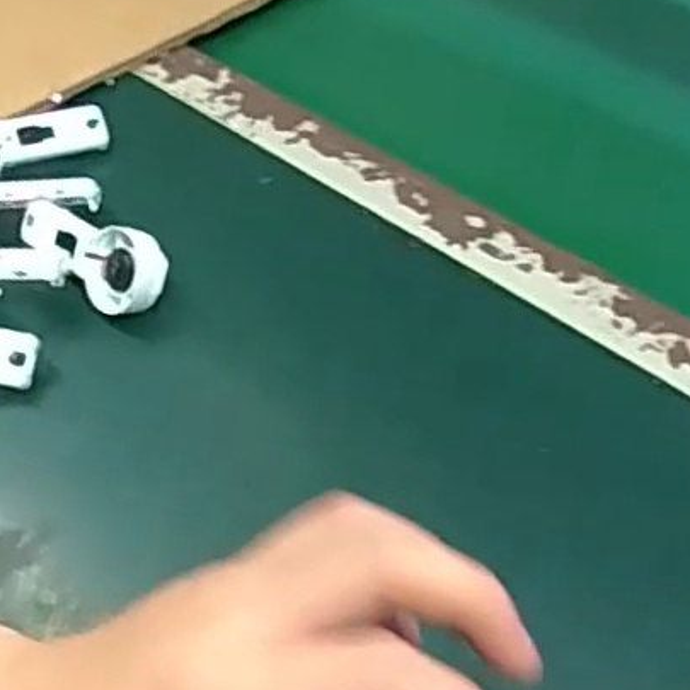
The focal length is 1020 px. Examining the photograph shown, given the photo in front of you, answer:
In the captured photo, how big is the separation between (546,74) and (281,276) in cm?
24.3

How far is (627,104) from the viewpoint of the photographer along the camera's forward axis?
0.588 m

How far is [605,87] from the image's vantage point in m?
0.601

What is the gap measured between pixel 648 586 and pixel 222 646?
0.206m

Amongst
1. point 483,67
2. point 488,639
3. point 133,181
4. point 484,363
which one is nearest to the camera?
point 488,639

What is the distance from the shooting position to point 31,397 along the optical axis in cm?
45.4

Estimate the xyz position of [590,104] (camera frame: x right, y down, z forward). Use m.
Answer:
(0.144, -0.141, 0.598)

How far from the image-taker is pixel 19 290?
1.554 ft

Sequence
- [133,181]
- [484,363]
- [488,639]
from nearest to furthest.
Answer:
[488,639]
[484,363]
[133,181]

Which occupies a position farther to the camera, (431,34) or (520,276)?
(431,34)

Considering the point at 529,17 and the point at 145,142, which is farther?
the point at 529,17

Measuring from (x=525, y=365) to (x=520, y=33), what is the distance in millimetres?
303

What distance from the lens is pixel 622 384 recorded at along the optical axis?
0.439m

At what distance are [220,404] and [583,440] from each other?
0.526 feet

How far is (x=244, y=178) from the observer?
21.70 inches

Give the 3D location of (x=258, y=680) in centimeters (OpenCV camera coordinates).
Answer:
(-2.1, 8.1, 24.6)

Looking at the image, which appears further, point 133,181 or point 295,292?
point 133,181

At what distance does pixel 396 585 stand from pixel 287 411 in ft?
0.684

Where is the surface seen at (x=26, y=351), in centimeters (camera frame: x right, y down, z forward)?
(-14.2, 0.3, 45.0)

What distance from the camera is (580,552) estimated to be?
0.409 m

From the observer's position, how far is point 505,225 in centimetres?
51.1

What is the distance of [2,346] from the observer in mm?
450
